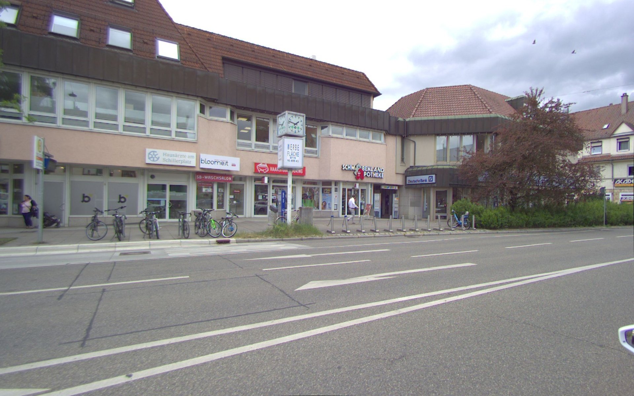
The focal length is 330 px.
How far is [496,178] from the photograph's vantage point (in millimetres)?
20009

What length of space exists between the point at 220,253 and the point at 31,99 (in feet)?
44.2

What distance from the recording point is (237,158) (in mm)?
20241

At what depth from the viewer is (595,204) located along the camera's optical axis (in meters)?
24.8

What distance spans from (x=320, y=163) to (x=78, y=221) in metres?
14.8

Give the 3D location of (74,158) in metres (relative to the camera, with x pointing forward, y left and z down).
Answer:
(15.75, 11.88, -1.94)

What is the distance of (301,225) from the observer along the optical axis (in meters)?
14.5

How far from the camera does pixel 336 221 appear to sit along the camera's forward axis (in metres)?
19.7

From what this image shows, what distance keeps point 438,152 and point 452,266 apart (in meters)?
22.2

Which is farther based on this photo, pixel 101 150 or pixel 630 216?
pixel 630 216

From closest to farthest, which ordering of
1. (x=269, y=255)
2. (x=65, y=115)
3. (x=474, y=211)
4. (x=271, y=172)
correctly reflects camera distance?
(x=269, y=255), (x=65, y=115), (x=474, y=211), (x=271, y=172)

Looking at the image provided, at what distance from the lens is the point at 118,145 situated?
16.7m

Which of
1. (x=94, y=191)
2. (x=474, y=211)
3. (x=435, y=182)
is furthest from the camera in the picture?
(x=435, y=182)

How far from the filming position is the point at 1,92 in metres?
17.7

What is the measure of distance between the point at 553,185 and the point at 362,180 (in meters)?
13.1

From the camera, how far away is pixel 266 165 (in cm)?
2174

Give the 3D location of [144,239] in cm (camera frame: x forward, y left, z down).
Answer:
(1155, 620, 132)

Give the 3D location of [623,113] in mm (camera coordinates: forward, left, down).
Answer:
(44037, -41156, -11348)

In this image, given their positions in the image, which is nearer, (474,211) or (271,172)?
(474,211)

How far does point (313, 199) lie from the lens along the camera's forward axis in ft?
83.7

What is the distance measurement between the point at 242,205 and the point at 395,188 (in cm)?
1385

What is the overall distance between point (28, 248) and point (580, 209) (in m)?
31.6
